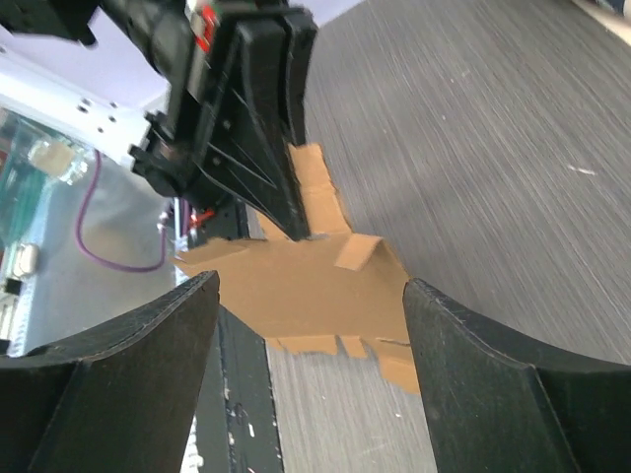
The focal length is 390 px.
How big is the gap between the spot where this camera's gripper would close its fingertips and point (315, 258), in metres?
0.101

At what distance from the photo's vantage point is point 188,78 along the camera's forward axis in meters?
0.198

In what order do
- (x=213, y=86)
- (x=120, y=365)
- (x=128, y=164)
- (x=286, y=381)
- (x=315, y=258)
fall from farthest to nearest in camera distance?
(x=128, y=164)
(x=286, y=381)
(x=315, y=258)
(x=213, y=86)
(x=120, y=365)

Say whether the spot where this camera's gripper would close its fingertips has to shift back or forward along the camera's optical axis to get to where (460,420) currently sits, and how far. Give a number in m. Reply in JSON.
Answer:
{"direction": "back", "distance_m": 0.058}

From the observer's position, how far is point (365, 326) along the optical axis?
0.309 meters

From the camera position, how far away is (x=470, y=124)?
0.439 m

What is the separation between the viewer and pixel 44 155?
75.1 cm

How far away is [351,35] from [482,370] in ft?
1.999

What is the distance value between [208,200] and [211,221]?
0.110ft

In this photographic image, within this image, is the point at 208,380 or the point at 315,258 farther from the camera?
the point at 208,380

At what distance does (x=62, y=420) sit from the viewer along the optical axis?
0.060 metres

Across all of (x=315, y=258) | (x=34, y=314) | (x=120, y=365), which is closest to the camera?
(x=120, y=365)

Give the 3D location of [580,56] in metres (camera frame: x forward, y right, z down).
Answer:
(0.411, 0.283, -0.193)

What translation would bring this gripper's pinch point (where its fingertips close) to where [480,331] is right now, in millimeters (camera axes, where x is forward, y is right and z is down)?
(-60, 41, 4)

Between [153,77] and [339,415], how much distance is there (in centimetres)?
67.0

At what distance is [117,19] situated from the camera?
0.226m

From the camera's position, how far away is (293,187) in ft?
0.731

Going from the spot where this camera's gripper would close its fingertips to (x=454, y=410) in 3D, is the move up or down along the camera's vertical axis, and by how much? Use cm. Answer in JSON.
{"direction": "down", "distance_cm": 2.6}

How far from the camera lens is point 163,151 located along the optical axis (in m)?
0.448

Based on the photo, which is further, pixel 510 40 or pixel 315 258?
pixel 510 40

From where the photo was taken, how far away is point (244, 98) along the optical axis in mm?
205

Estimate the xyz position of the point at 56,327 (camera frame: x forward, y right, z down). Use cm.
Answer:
(63.3, -43.1, 15.2)

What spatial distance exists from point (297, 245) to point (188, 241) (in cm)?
36.4

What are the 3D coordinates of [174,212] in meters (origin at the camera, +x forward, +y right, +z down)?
(0.611, -0.227, -0.038)

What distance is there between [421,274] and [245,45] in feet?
0.955

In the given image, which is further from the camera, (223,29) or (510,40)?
(510,40)

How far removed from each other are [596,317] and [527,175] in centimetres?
14.8
